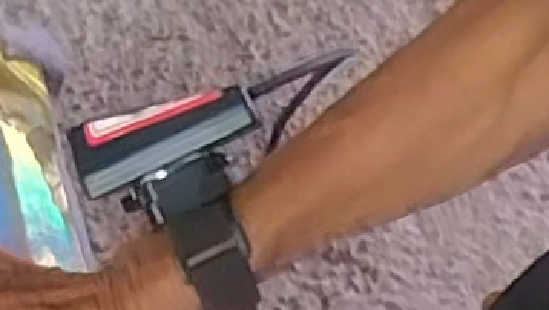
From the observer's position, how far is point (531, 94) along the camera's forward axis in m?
0.357

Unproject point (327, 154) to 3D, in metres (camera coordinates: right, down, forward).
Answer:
(0.019, 0.000, 0.361)

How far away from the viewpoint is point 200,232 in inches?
14.27

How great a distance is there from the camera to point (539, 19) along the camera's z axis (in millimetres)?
346

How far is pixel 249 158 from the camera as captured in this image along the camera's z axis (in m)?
1.151

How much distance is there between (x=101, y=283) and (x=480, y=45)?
16.3cm

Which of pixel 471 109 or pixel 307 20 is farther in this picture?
pixel 307 20

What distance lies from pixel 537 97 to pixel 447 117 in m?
0.032

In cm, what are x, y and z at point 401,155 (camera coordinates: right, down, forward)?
(4.5, 0.0, 36.0)

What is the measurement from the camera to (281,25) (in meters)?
1.325

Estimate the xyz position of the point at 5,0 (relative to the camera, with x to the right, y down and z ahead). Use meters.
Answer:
(-0.378, -0.216, 1.331)

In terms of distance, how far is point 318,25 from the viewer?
1333mm

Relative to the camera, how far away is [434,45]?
35.9 centimetres

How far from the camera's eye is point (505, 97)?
1.170 feet

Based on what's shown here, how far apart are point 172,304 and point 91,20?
986mm

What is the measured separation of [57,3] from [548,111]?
1041mm

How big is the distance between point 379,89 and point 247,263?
0.263 ft

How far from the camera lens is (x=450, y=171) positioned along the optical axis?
364mm

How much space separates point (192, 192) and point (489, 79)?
11.3 centimetres
